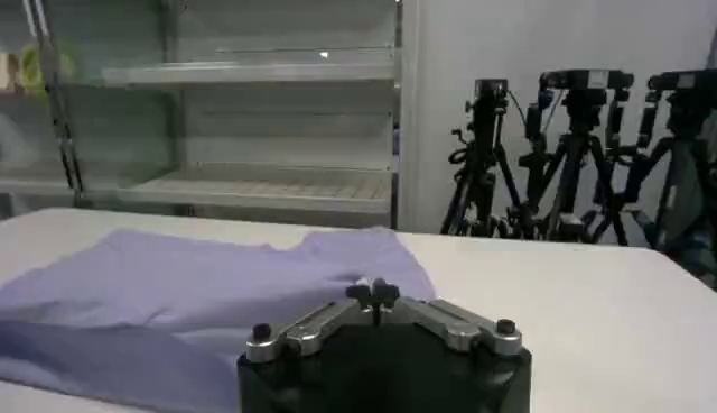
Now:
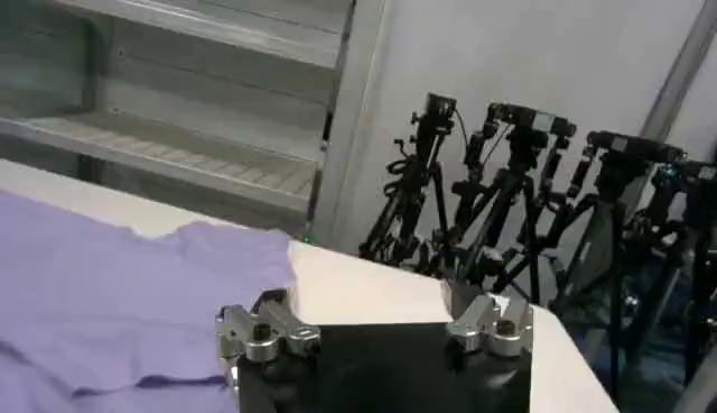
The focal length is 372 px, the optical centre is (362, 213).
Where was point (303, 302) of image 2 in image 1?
[430, 276]
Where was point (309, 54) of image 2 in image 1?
[364, 71]
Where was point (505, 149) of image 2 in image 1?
[564, 115]
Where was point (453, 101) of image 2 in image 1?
[504, 81]
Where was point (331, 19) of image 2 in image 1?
[369, 37]
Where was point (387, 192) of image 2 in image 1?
[457, 180]
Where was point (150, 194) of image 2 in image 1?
hidden
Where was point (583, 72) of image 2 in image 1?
[626, 21]
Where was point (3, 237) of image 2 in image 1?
[186, 266]
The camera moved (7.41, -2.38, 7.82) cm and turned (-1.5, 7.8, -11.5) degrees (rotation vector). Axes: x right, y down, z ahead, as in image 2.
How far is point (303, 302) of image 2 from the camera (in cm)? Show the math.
Match in image 1: (430, 276)
Lens distortion: small
Corrected for the turn = (430, 276) rotated by (1.5, -7.8, 11.5) degrees = (366, 272)
Shift in x = 366 - 303 = 63 px
Pixels from centre = 366 - 362 = 4 px
Depth = (focal length * move right - pixels from centre * move ahead) / shift = (372 * 7.41 - 4 * 7.82) / 63 = (2756.52 - 31.28) / 63 = 2725.24 / 63 = 43.3 cm
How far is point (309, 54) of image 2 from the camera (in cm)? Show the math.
Match in image 1: (364, 71)
Lens distortion: small
Corrected for the turn = (364, 71) rotated by (1.5, -7.8, 11.5) degrees = (343, 57)
Shift in x = 343 - 309 = 34 px
Pixels from centre = 343 - 362 = -19 px
Depth = (focal length * move right - pixels from centre * move ahead) / shift = (372 * 7.41 - (-19) * 7.82) / 34 = (2756.52 - (-148.58)) / 34 = 2905.1 / 34 = 85.4 cm
